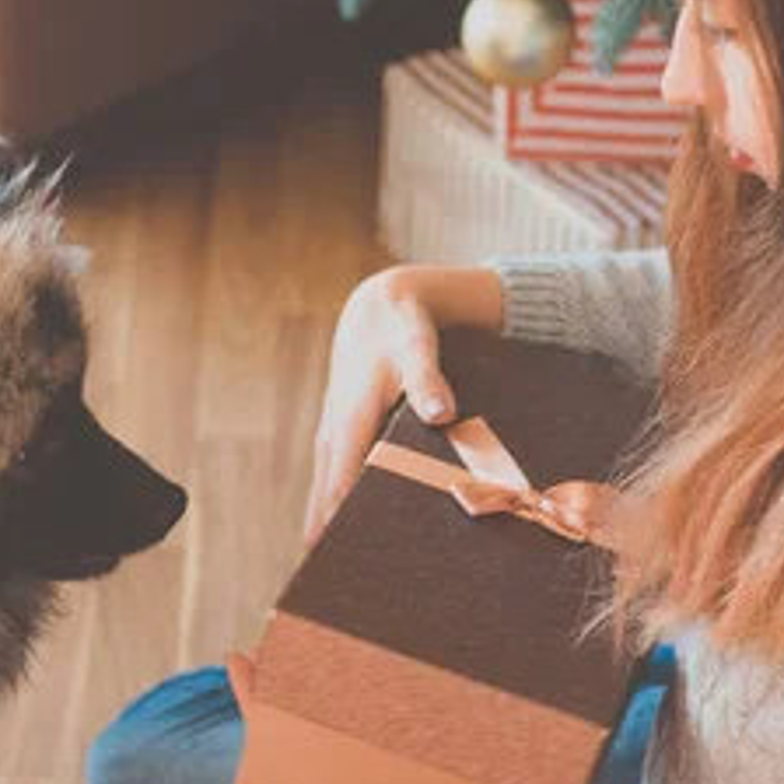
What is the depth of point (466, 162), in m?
2.074
